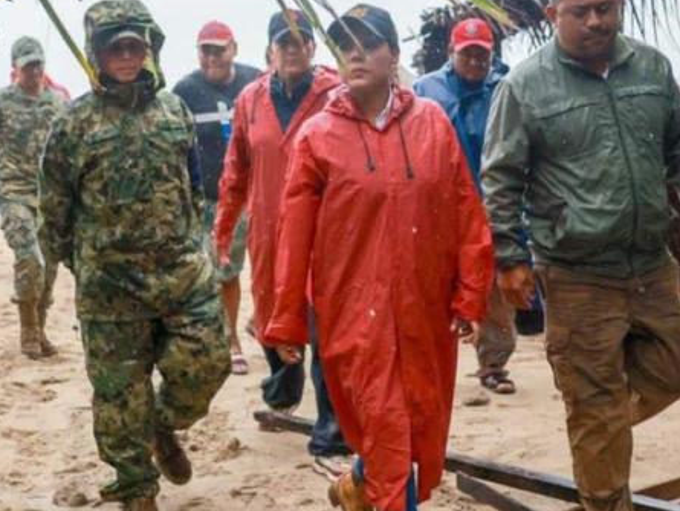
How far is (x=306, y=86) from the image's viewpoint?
5.31 metres

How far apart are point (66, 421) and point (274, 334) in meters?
2.94

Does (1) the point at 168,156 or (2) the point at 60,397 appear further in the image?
(2) the point at 60,397

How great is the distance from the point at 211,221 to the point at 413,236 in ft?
11.6

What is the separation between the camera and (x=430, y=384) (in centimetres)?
358

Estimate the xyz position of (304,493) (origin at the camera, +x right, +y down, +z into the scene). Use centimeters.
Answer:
(-13, 91, 484)

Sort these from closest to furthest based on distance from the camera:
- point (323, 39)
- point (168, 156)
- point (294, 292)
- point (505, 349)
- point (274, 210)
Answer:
point (323, 39) → point (294, 292) → point (168, 156) → point (274, 210) → point (505, 349)

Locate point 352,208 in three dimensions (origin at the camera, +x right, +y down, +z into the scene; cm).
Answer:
(3, -13, 358)

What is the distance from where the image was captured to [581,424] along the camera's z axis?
3923 millimetres

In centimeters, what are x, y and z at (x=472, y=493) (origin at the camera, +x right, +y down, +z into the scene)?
(44, 79, 426)

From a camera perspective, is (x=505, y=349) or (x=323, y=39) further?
(x=505, y=349)

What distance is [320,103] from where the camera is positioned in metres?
5.25

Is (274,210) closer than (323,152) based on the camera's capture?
No

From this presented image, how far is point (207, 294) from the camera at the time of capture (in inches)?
176

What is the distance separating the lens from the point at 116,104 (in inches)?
171

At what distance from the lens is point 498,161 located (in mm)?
3908

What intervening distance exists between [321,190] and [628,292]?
1002mm

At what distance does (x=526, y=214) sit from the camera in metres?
4.14

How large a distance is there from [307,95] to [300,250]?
1.78 metres

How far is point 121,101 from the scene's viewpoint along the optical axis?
4.36 metres

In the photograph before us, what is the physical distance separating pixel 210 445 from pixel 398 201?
96.6 inches

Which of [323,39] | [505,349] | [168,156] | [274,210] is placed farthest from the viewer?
[505,349]

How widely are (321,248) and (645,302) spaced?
3.40 feet
